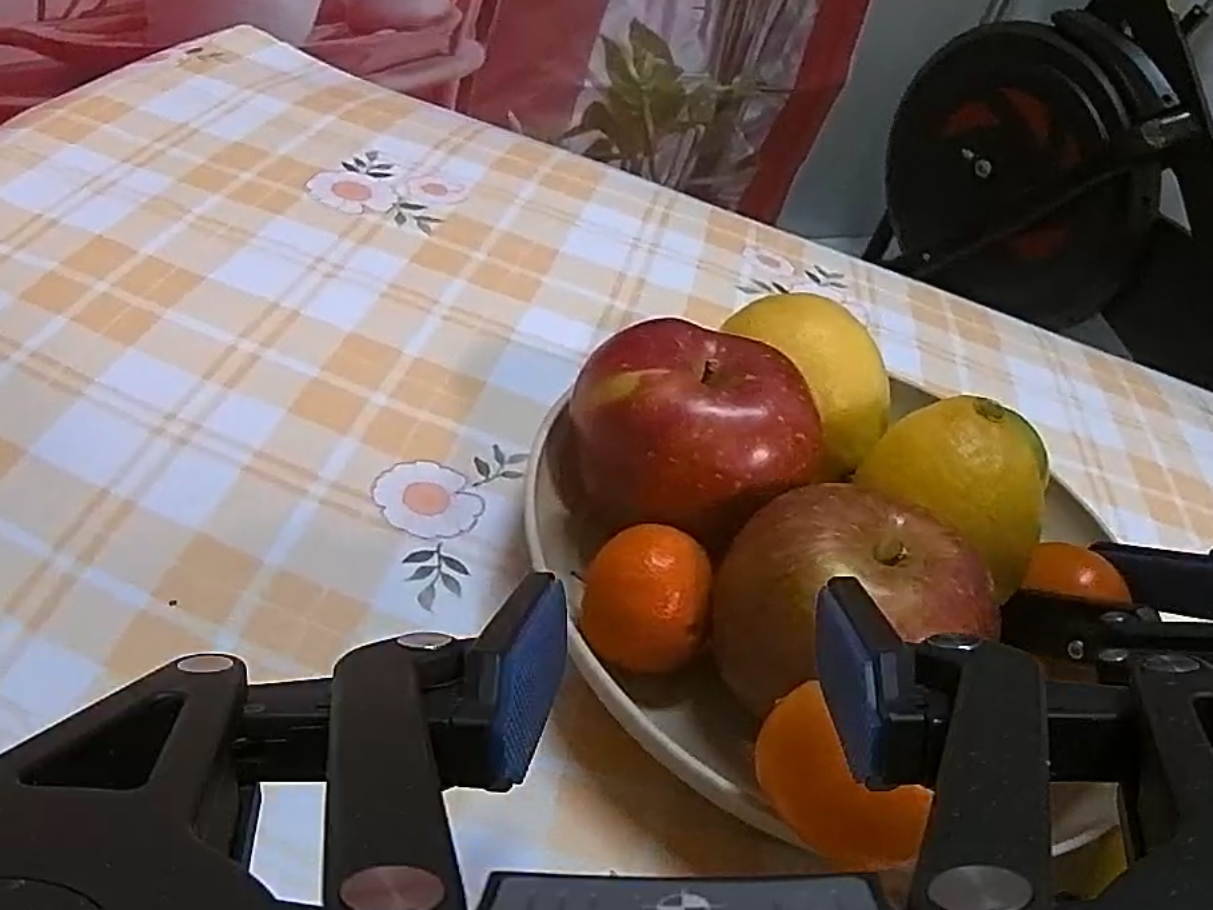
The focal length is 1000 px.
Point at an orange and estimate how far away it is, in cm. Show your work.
Position in the image: (642, 605)
Endpoints: (635, 672), (659, 524)
Span in the image = sqrt((659 - 635)^2 + (672 - 524)^2) = 150 px
Actual span ≈ 3.5 cm
Distance = focal length * actual span / span in the image = 1000 * 3.5 / 150 = 23.3 cm
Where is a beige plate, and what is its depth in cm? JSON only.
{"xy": [709, 726], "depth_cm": 22.9}
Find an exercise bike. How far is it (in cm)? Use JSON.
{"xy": [1036, 147], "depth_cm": 135.9}
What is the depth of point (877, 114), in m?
1.63
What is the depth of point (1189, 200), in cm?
121.9
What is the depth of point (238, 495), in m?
0.24
